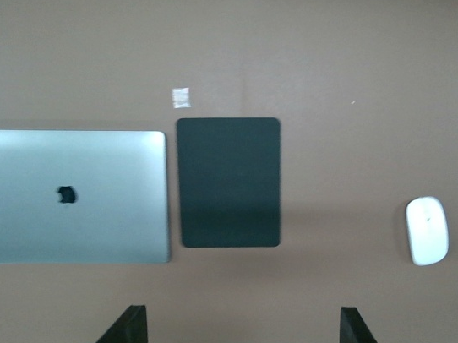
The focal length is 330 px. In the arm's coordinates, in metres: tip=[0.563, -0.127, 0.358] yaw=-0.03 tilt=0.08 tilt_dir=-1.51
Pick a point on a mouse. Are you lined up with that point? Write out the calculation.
Mouse: pixel (428, 229)
Where the gripper would land: (256, 191)
Error right in the picture ~ 0.272 m
Error up in the picture ~ -0.064 m
Picture right, in the arm's axes = (cos(yaw), sin(yaw)) = (cos(-0.03), sin(-0.03)) = (1.000, -0.030)
Picture up, in the arm's axes = (-sin(yaw), cos(yaw)) = (0.030, 1.000)
Move = error right * picture right + error up * picture up = 0.272 * (1.000, -0.030) + (-0.064) * (0.030, 1.000) = (0.270, -0.072) m
Goal = tip + move = (0.563, -0.127) + (0.270, -0.072) = (0.833, -0.199) m
Length of the move = sqrt(0.270**2 + (-0.072)**2) = 0.279 m
Lined up (within 0.02 m)? 0.279 >= 0.02, so no
